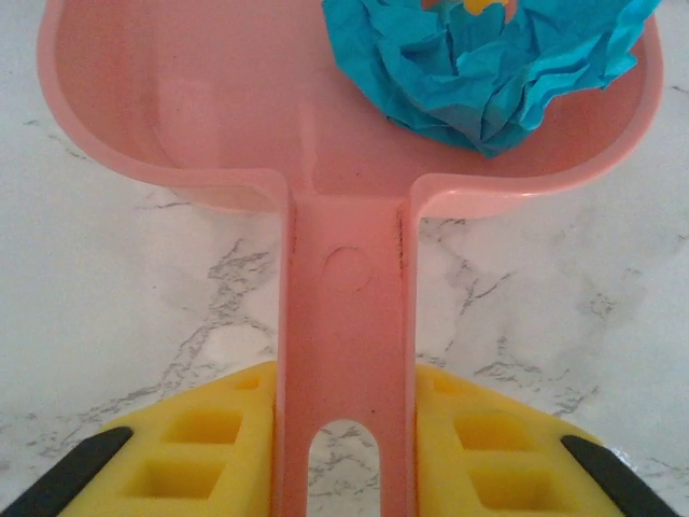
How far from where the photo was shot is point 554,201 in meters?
0.122

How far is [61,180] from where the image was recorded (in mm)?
120

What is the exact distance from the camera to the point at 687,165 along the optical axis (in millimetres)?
124

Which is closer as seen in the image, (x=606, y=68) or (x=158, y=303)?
(x=606, y=68)

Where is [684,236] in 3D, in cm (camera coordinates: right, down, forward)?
(10.0, -0.6, 12.2)

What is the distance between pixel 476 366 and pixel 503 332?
1.2 centimetres

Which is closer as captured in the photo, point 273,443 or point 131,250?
point 273,443

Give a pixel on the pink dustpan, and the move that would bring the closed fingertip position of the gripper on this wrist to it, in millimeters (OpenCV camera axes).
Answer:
(162, 97), offset (-53, -76, 26)

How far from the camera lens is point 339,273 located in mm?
84

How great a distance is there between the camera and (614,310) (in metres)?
0.120

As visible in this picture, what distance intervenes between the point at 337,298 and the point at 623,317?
90mm

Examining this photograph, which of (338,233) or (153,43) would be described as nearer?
(338,233)

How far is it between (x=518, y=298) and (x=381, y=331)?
0.057 meters

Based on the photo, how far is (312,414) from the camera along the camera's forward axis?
0.241ft

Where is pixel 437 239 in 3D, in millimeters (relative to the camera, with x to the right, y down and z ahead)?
(27, -5, 121)

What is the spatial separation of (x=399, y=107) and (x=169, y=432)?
0.296 ft

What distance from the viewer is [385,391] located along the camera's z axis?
7.9 cm

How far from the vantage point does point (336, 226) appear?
86 millimetres
